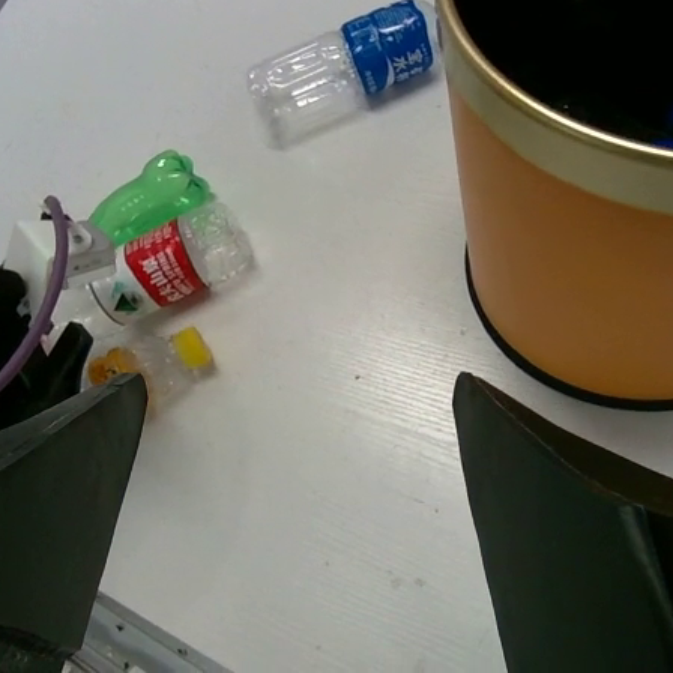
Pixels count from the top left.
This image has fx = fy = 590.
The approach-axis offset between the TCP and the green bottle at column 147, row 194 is 0.332 m.
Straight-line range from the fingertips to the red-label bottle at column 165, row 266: 0.360 m.
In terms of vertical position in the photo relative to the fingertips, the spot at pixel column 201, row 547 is further down.
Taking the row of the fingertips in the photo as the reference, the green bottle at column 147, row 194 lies above it.
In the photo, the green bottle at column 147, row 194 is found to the left of the gripper.
